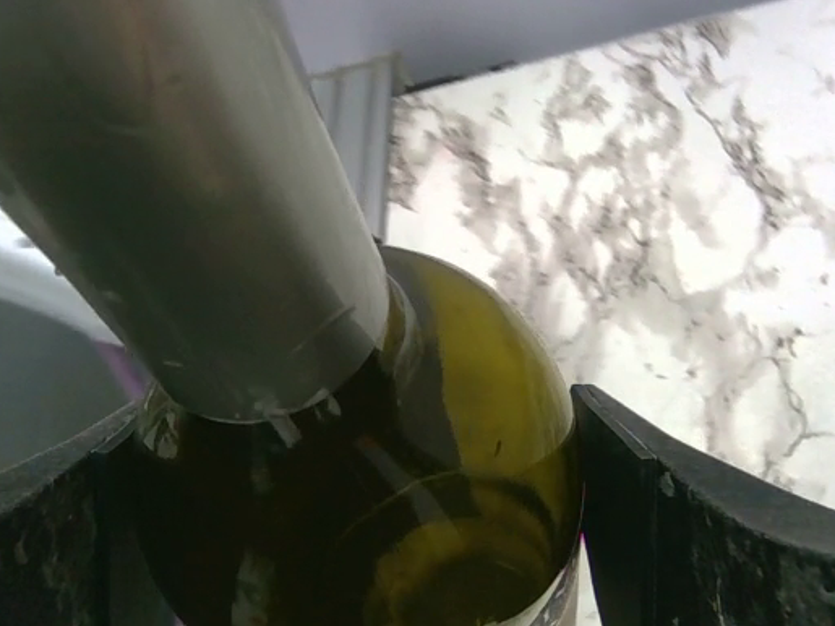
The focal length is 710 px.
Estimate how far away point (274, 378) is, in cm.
8.9
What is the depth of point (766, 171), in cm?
39.0
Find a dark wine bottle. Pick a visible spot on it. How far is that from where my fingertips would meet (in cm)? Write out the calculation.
Where the fingertips would meet: at (382, 399), depth ≈ 14.9 cm
Dark wine bottle: at (359, 524), depth ≈ 9.5 cm
Forward = object depth - fingertip depth = 9.5 - 14.9 = -5.4 cm
Right of the fingertips ≈ -0.1 cm
Down from the fingertips ≈ 1.0 cm
Straight-line distance = sqrt(forward^2 + right^2 + down^2) = sqrt((-5.4)^2 + (-0.1)^2 + 1.0^2) = 5.5 cm
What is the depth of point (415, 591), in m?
0.10
